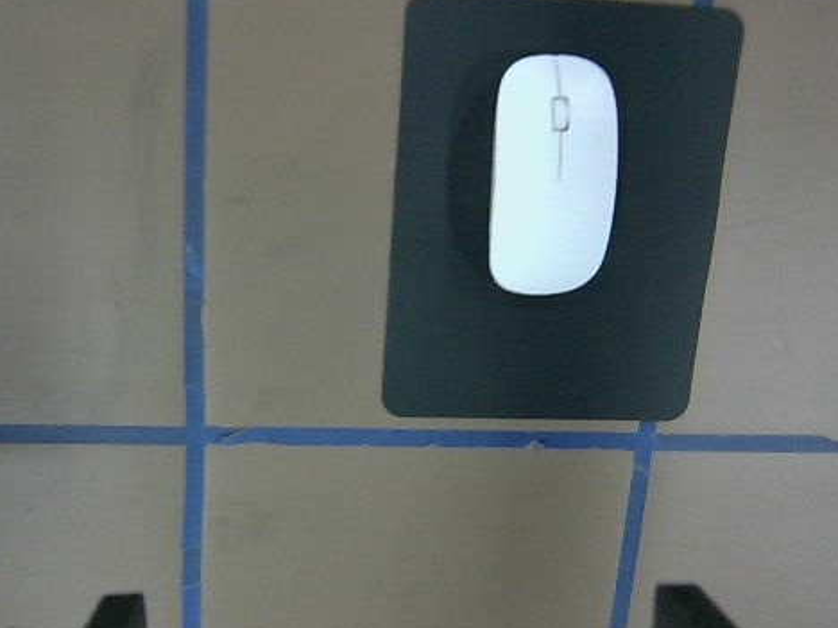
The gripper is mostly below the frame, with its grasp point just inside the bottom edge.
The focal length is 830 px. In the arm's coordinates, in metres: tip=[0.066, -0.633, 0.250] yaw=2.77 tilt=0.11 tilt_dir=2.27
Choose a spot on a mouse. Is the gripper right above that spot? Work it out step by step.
Mouse: pixel (554, 127)
Spot straight below the gripper: (310, 348)
Gap right in the picture ≈ 0.110 m
Gap up in the picture ≈ 0.102 m
Picture right, in the arm's axes = (cos(yaw), sin(yaw)) = (cos(2.77), sin(2.77)) = (-0.932, 0.363)
Picture up, in the arm's axes = (-sin(yaw), cos(yaw)) = (-0.363, -0.932)
Move = gap right × picture right + gap up × picture up = 0.110 × (-0.932, 0.363) + 0.102 × (-0.363, -0.932) = (-0.140, -0.055) m
Target = tip + move = (0.066, -0.633) + (-0.140, -0.055) = (-0.074, -0.688) m
Length of the move = √((-0.140)² + (-0.055)²) = 0.150 m
Lined up (within 0.02 m)? 0.150 ≥ 0.02, so no
